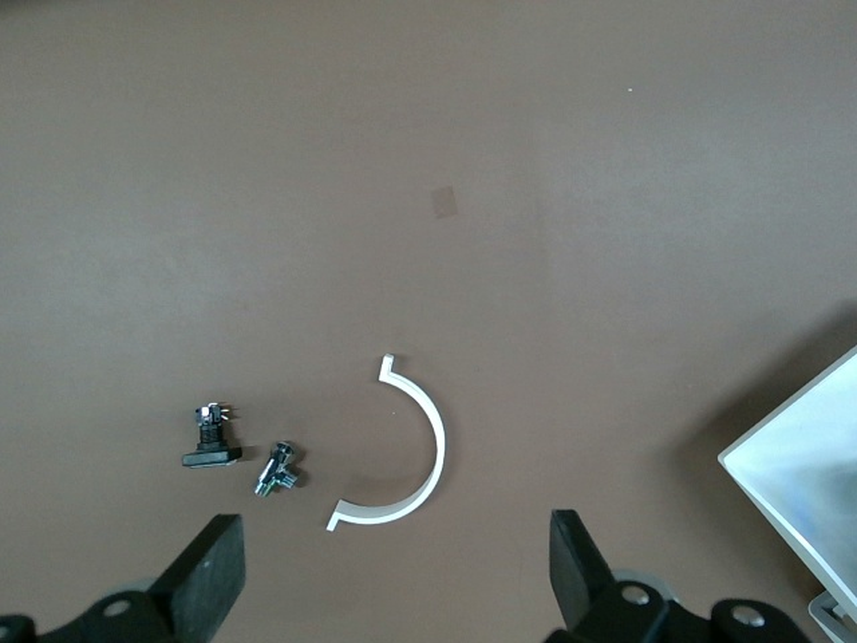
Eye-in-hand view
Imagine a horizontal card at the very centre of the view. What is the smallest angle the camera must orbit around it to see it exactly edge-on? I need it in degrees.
85°.
